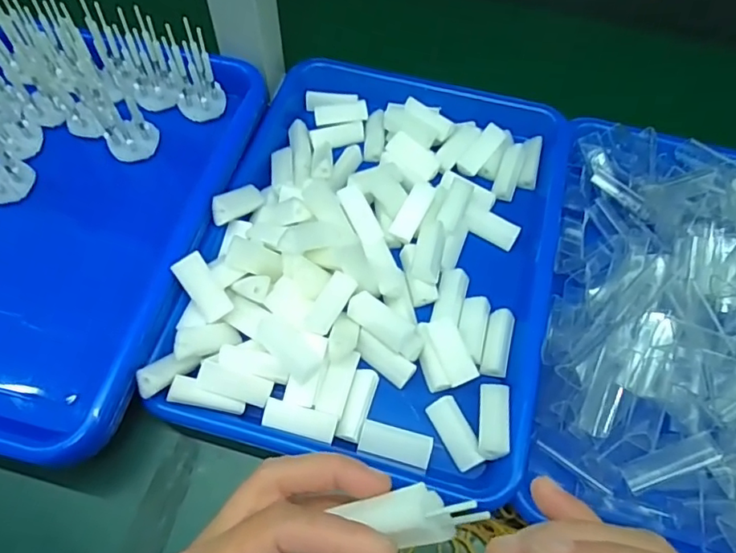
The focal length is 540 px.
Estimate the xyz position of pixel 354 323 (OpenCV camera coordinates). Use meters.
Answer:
(-0.009, 0.032, 0.368)

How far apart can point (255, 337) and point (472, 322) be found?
5.96 inches

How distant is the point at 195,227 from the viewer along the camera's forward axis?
1.252 ft

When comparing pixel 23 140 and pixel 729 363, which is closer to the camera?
pixel 729 363

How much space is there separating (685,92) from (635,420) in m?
2.390

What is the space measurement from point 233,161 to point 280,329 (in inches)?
5.69

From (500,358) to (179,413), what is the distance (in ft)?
0.698

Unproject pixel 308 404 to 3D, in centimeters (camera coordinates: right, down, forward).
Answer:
(-3.7, 8.0, 34.1)

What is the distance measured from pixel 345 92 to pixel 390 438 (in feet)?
0.995

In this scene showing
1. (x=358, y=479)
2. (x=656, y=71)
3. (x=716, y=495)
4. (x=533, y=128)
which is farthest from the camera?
(x=656, y=71)

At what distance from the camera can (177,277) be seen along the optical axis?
35.7 centimetres

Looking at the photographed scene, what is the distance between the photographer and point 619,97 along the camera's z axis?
237.4 cm

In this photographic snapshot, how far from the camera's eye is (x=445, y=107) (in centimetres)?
47.6

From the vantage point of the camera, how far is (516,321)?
1.265ft

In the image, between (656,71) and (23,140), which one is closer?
(23,140)

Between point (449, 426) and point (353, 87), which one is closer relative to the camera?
point (449, 426)

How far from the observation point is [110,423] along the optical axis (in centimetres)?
32.3

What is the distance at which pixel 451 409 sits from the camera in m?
0.352

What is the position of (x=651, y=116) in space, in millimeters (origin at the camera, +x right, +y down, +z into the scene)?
(1231, -697, 2363)

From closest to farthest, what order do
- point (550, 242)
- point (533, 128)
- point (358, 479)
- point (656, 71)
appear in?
1. point (358, 479)
2. point (550, 242)
3. point (533, 128)
4. point (656, 71)

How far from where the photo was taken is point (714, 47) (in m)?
2.131

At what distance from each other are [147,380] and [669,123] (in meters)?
2.527

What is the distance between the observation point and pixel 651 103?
2342 mm
